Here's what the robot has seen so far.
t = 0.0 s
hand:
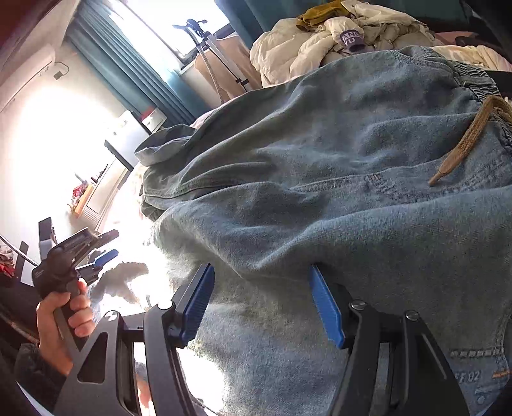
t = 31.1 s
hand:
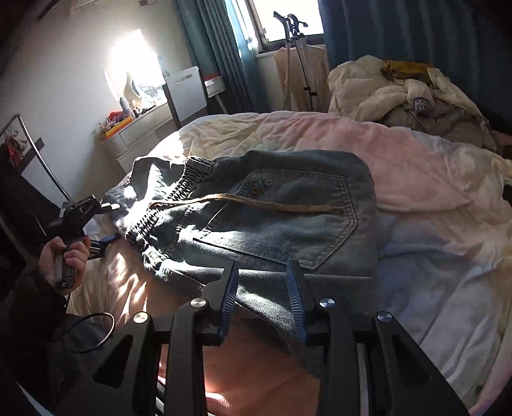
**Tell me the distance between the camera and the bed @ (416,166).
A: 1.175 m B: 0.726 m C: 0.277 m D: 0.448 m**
C

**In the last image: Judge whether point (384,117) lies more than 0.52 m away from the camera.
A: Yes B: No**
A

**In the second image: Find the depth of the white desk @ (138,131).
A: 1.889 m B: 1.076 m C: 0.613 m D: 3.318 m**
B

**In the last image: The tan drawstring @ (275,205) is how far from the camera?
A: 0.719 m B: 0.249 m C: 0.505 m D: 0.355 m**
B

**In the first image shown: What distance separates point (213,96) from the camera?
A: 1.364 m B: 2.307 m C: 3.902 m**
A

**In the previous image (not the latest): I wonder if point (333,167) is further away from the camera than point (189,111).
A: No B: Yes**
A

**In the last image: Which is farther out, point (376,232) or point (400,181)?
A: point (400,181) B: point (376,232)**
A

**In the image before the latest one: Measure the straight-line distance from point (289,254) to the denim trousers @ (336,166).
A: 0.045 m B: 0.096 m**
B

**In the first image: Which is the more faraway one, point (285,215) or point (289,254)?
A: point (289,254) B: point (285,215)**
B

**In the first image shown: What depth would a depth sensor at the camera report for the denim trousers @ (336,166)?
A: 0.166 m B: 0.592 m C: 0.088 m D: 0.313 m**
A

